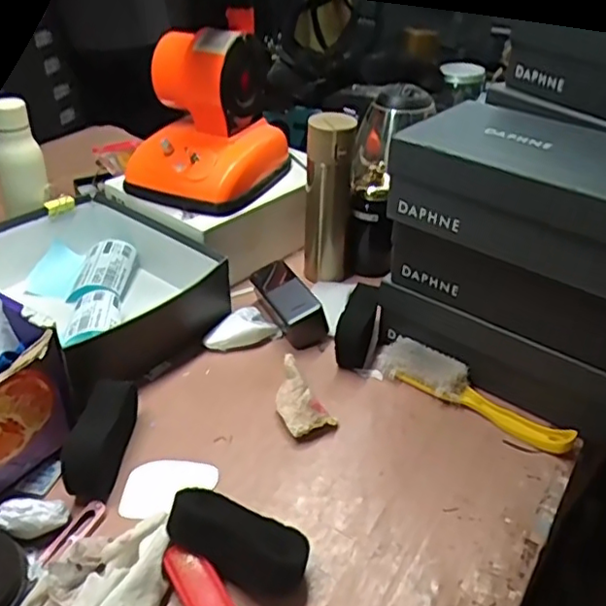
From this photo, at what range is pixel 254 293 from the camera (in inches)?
34.49

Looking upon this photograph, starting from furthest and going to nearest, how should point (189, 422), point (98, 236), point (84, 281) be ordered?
point (98, 236) → point (84, 281) → point (189, 422)

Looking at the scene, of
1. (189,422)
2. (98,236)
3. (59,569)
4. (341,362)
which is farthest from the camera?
(98,236)

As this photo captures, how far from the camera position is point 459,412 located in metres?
0.72

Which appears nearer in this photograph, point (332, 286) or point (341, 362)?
point (341, 362)

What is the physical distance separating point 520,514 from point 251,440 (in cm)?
28.2

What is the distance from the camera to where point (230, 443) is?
0.69 metres

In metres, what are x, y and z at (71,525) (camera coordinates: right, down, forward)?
(-0.214, 0.206, 0.596)

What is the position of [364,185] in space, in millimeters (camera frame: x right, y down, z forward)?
(85, -162, 882)

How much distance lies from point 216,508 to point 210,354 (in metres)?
0.26

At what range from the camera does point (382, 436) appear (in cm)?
69.5

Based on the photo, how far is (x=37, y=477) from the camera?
639mm

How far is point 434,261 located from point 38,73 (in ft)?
6.17

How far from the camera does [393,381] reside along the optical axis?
76.2 cm

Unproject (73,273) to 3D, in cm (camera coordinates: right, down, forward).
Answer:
(-32.8, -4.2, 92.0)

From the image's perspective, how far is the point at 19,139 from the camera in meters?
0.88

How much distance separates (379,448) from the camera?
2.229 feet

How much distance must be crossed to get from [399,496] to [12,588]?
35.3 cm

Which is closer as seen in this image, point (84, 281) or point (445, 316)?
point (445, 316)

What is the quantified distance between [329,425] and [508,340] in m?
0.22

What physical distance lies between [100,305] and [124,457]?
21.1 cm

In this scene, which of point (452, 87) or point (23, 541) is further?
point (452, 87)

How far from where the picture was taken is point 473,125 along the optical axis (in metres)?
0.65
